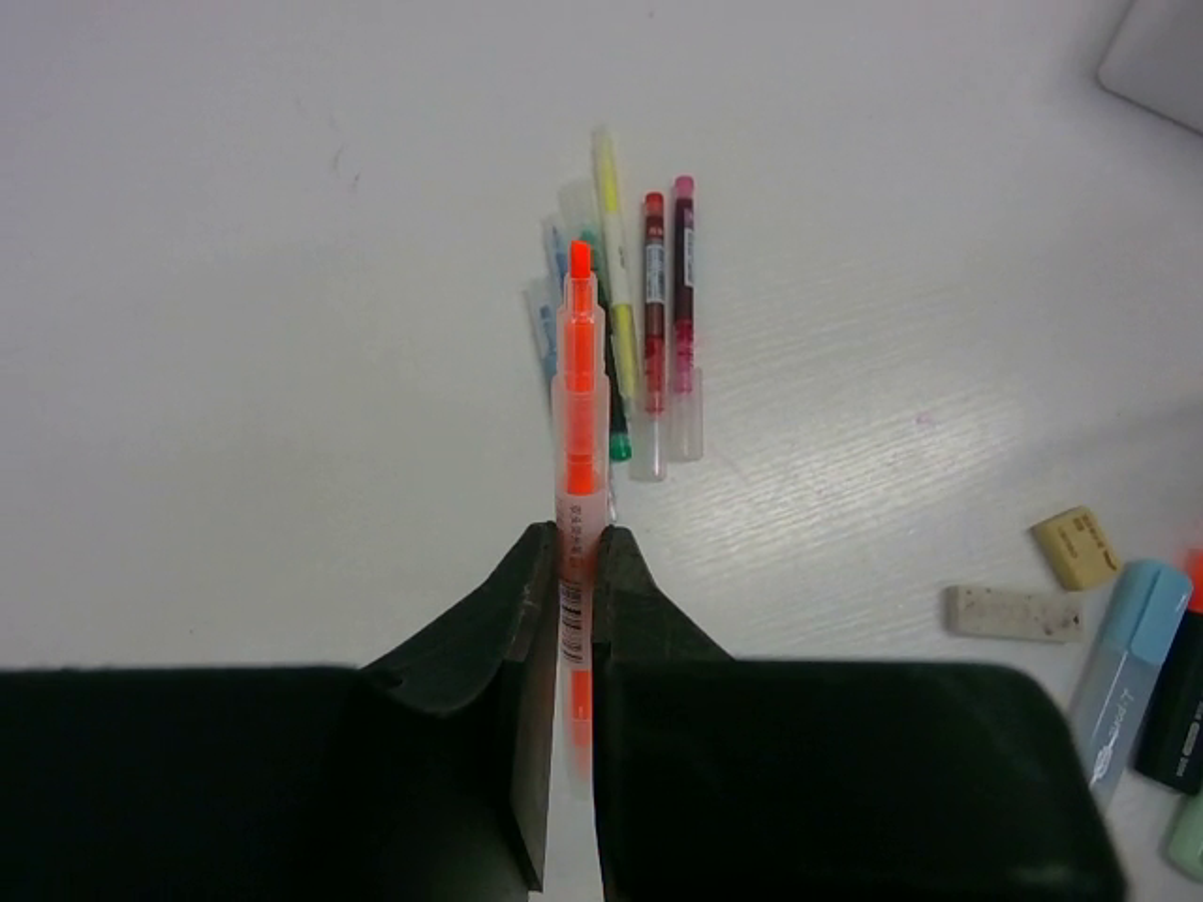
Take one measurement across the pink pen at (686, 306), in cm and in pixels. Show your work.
Physical size ≈ 13.9 cm
Edges: (686, 177), (686, 459)
Size in the image = 459 - 177 = 282 px
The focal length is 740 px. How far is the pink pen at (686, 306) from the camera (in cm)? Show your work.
Depth = focal length × physical size / size in the image = 740 × 13.9 / 282 = 36.5 cm
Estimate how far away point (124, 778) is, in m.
0.032
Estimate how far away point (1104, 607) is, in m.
0.319
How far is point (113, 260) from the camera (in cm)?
35.7
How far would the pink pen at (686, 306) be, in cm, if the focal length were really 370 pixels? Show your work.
Depth = focal length × physical size / size in the image = 370 × 13.9 / 282 = 18.2 cm
